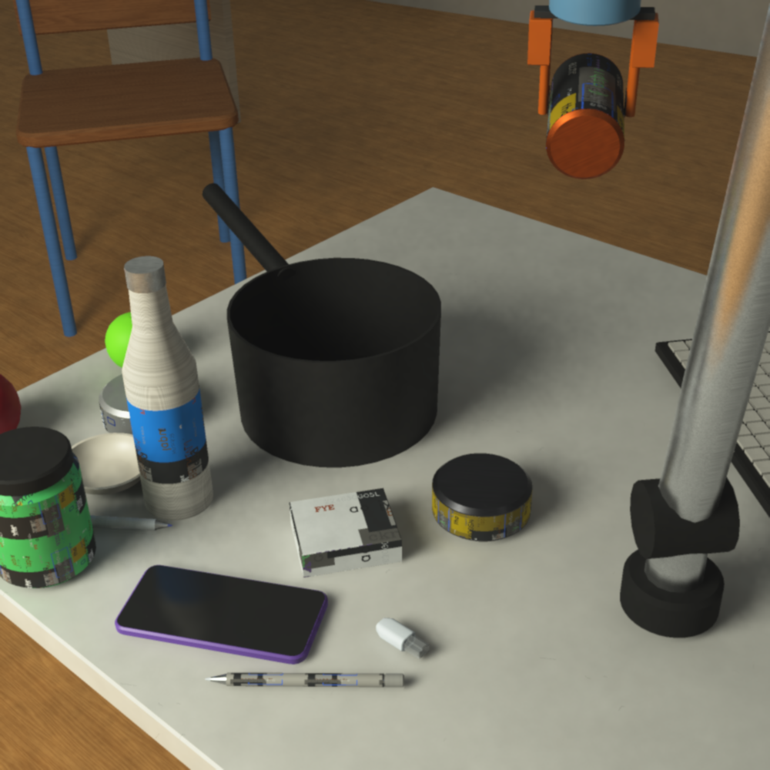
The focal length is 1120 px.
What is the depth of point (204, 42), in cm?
254.2
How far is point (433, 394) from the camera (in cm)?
105.5
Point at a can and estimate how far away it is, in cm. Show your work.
Position in the image: (481, 497)
Edge pixels: (432, 497), (531, 497)
Span in the image = 531 - 432 = 99 px
Real span ≈ 8.3 cm
Distance = focal length × real span / span in the image = 1120 × 8.3 / 99 = 93.9 cm
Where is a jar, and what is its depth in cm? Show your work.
Position in the image: (41, 510)
Edge pixels: (48, 428), (48, 586)
Span in the image = 586 - 428 = 158 px
Real span ≈ 12.5 cm
Distance = focal length × real span / span in the image = 1120 × 12.5 / 158 = 88.6 cm
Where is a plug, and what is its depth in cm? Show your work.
Position in the image: (401, 637)
Edge pixels: (378, 622), (425, 652)
Span in the image = √((425 - 378)² + (652 - 622)²) = 56 px
Real span ≈ 4.4 cm
Distance = focal length × real span / span in the image = 1120 × 4.4 / 56 = 88.0 cm
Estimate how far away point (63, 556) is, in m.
0.884
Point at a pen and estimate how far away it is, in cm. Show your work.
Position in the image: (309, 679)
Edge pixels: (205, 679), (403, 680)
Span in the image = √((403 - 205)² + (680 - 679)²) = 198 px
Real span ≈ 14.3 cm
Distance = focal length × real span / span in the image = 1120 × 14.3 / 198 = 80.9 cm
